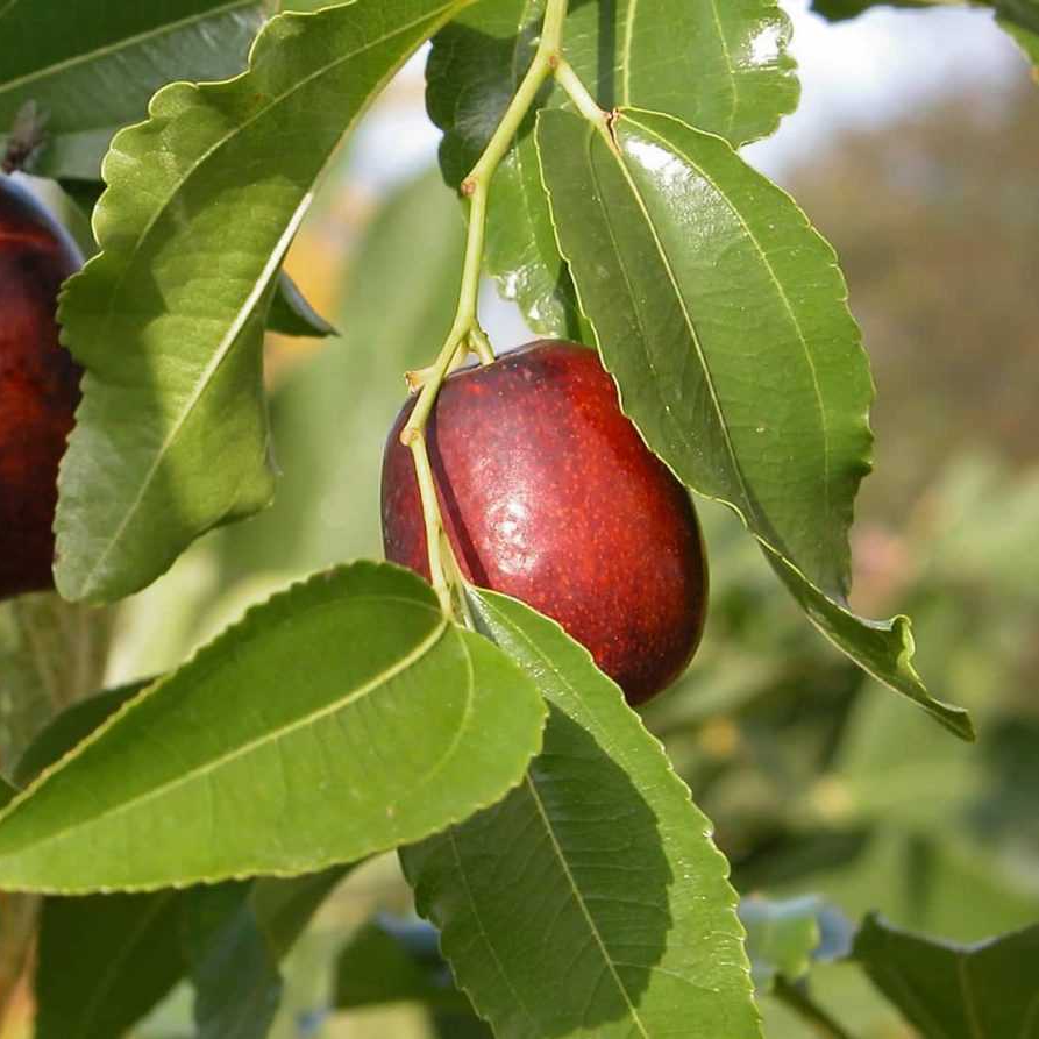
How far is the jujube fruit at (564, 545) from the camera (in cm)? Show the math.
Endpoints: (391, 429), (706, 618)
True size ≈ 2.5 cm
Size in the image = √((706 − 391)² + (618 − 429)²) = 367 px
Focal length ≈ 4740 px
Depth = focal length × true size ÷ size in the image = 4740 × 2.5 ÷ 367 = 32.3 cm
